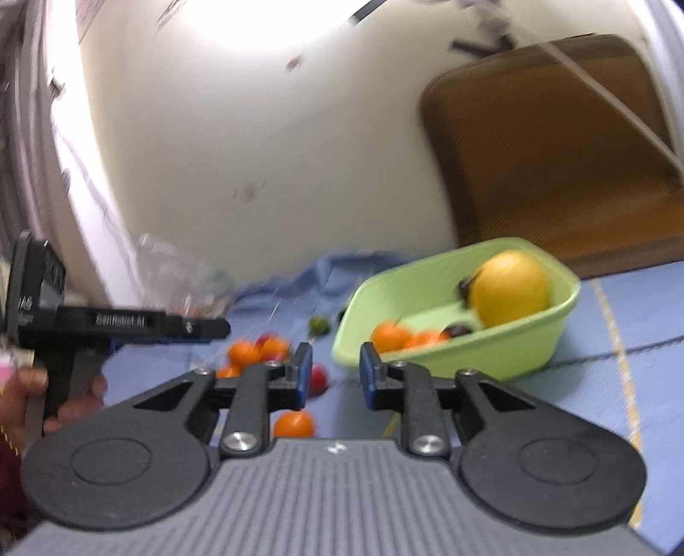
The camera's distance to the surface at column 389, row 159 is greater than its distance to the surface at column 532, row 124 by 133 millimetres.
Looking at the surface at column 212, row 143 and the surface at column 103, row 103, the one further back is the surface at column 103, row 103.
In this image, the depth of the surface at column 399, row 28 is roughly 341 millimetres.
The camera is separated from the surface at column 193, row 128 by 572 millimetres.
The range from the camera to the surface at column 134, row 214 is 798 millimetres.
